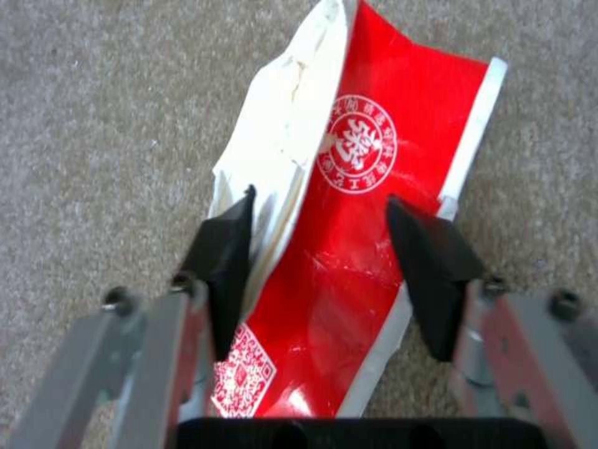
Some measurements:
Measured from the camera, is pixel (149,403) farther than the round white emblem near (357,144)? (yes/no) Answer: no
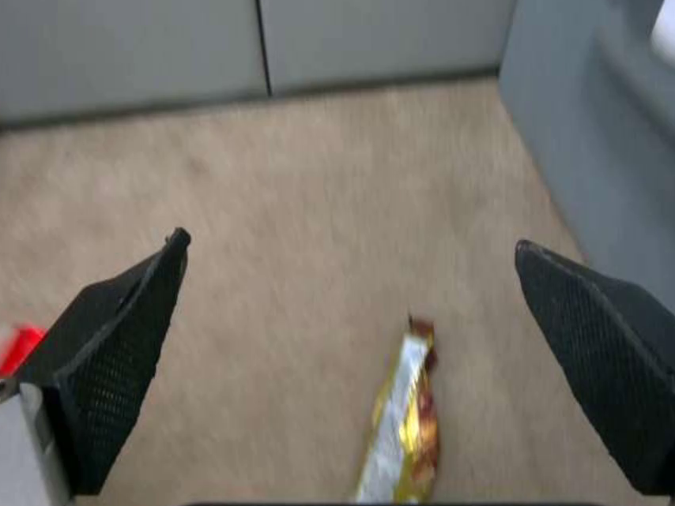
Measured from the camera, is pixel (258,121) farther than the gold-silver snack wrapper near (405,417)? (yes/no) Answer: yes
